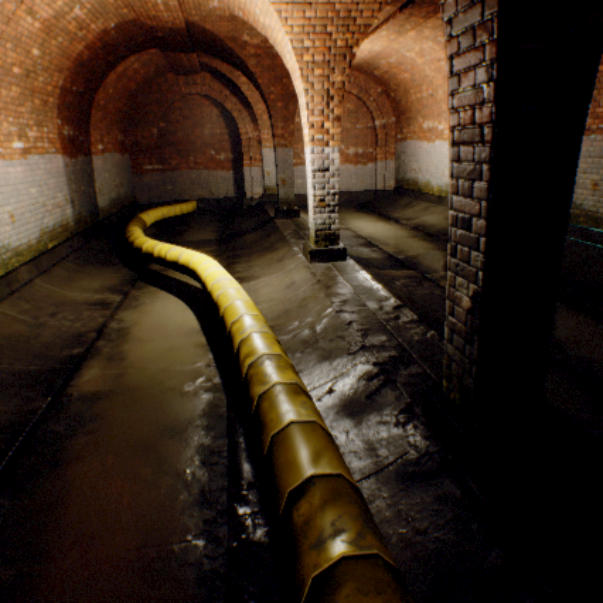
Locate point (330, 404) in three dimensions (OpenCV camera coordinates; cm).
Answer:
(24, 84, 378)

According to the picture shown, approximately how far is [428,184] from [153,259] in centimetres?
965

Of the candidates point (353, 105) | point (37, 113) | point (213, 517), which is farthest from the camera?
point (353, 105)

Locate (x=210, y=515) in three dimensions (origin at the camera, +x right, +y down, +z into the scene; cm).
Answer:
(-60, 141, 306)

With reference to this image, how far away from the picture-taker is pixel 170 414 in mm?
4216

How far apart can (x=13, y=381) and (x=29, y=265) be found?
315cm

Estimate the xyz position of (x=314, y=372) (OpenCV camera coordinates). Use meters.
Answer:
(0.13, 0.67, 4.32)

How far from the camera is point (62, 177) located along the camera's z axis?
8995 millimetres

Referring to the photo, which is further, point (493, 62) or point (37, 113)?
point (37, 113)

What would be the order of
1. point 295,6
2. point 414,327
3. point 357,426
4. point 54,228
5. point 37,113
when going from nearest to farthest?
point 357,426, point 414,327, point 295,6, point 37,113, point 54,228

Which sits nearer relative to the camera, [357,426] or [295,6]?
[357,426]

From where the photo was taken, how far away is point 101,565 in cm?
273

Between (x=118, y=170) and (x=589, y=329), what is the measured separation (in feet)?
42.2

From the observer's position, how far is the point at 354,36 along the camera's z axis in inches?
241

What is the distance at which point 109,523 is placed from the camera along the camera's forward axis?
9.95ft

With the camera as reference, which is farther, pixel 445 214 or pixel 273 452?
pixel 445 214

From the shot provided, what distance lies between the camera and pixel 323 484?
2.24 metres

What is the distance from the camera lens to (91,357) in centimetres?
543

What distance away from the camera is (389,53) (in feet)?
40.9

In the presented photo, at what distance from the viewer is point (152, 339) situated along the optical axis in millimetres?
5883

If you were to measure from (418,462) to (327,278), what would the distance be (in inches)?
155

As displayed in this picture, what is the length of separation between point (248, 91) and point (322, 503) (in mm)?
14738

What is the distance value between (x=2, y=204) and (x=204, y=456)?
5.33 meters
